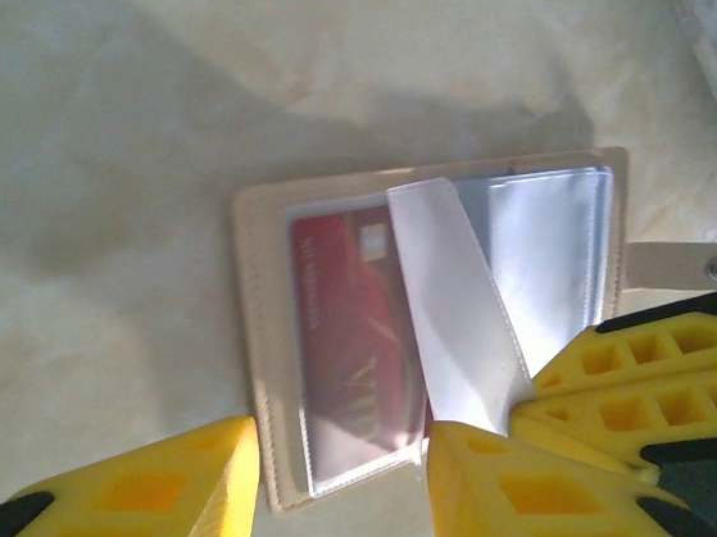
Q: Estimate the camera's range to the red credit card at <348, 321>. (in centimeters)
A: ~16.2 centimetres
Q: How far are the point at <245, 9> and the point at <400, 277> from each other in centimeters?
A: ~9.1 centimetres
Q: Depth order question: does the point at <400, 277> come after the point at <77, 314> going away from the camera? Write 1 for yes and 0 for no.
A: 1
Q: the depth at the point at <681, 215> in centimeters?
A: ~23.7 centimetres
